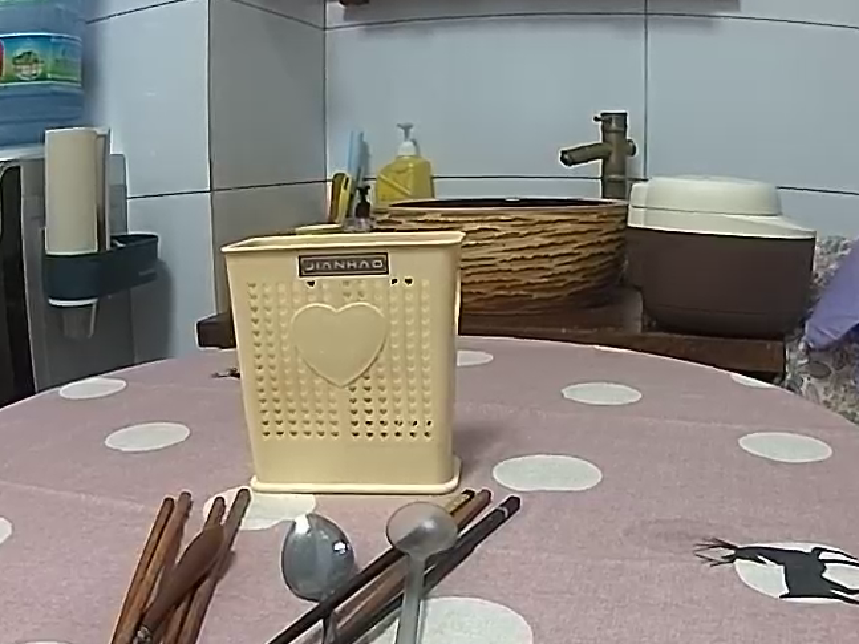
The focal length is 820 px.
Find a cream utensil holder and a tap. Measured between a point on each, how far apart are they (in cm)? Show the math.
Cream utensil holder: at (344, 322), depth: about 46.8 cm
Tap: at (610, 148), depth: about 126.4 cm
Difference across the image: about 46.9 cm
Depth difference = 126.4 - 46.8 = 79.6 cm
Total distance = sqrt(difference across the image^2 + depth difference^2) = sqrt(46.9^2 + 79.6^2) = 92.4 cm
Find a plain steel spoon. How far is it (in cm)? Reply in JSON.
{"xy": [315, 550], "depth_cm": 38.7}
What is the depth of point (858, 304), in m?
0.89
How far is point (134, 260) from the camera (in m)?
1.03
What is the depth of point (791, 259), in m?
0.90
